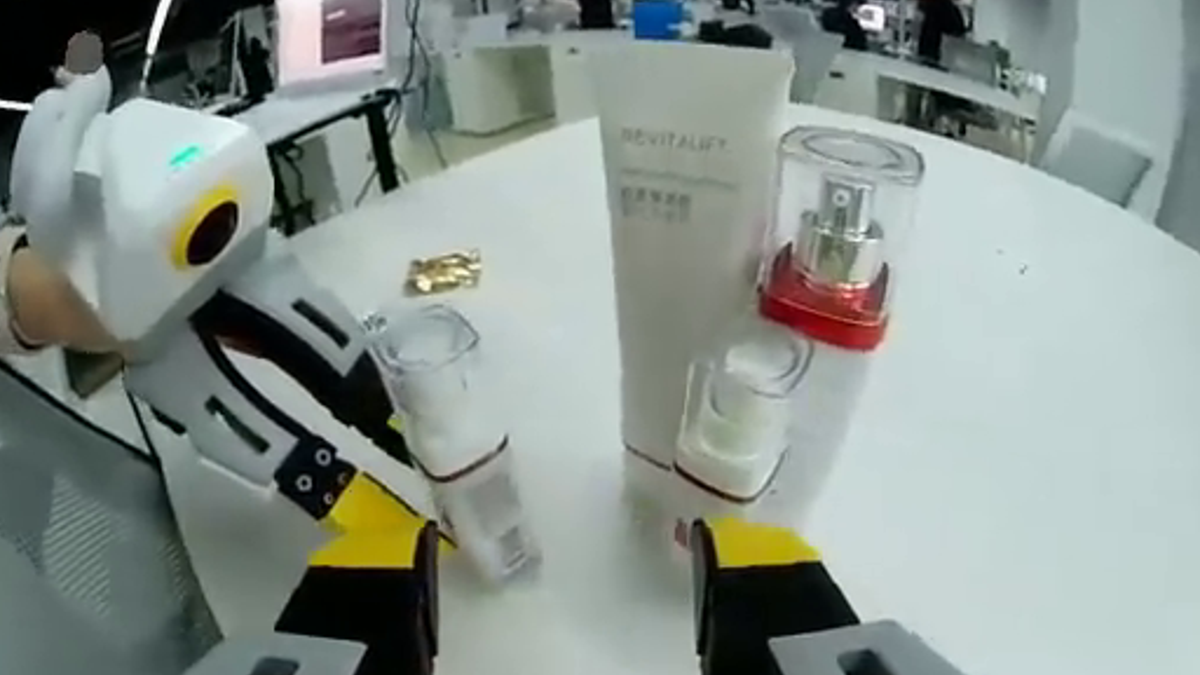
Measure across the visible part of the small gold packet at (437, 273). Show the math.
Actual size ≈ 6.7 cm
Endpoints: (406, 280), (482, 265)
Size in pixels = √((482 − 406)² + (280 − 265)²) = 77 px
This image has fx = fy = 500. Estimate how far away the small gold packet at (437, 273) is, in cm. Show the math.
Distance from the camera = focal length × actual size / size in pixels = 500 × 6.7 / 77 = 43.5 cm
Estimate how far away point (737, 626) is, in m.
0.064
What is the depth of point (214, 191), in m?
0.109
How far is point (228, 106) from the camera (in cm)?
102.1
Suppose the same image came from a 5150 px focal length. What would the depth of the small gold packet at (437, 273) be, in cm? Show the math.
Distance from the camera = focal length × actual size / size in pixels = 5150 × 6.7 / 77 = 448.1 cm
